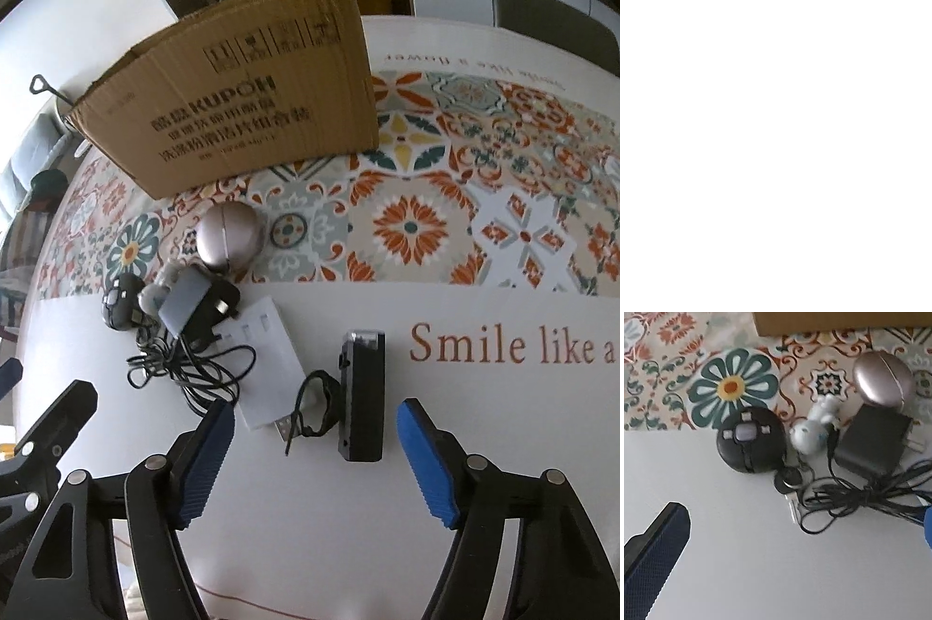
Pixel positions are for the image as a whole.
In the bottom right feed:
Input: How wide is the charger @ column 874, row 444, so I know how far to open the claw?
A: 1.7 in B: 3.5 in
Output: A
